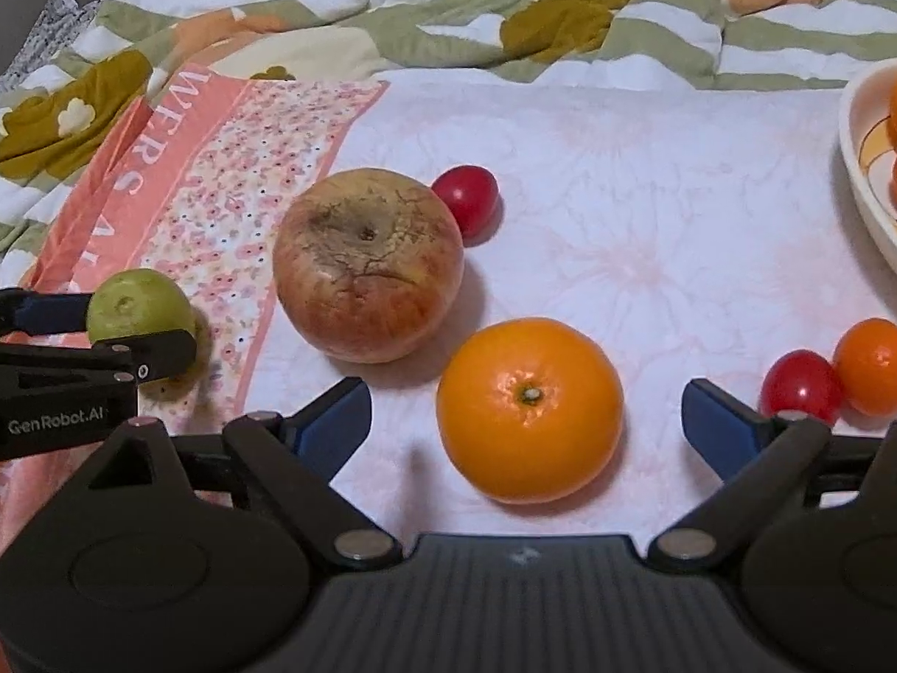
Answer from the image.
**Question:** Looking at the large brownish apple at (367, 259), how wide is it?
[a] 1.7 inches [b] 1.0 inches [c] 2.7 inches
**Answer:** [c] 2.7 inches

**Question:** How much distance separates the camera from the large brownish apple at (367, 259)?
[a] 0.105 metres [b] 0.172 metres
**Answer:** [b] 0.172 metres

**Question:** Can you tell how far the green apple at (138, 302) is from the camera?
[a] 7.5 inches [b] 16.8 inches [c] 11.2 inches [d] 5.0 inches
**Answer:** [a] 7.5 inches

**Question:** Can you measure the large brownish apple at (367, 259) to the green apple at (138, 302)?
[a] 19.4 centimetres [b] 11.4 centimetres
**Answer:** [b] 11.4 centimetres

